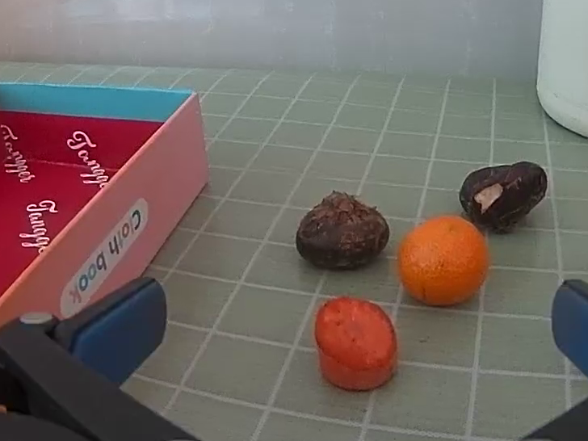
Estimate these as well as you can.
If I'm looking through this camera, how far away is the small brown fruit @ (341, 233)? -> ~25.9 cm.
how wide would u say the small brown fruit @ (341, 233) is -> ~3.7 cm.
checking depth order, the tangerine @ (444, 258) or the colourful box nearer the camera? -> The tangerine.
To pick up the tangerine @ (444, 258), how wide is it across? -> ~3.7 cm.
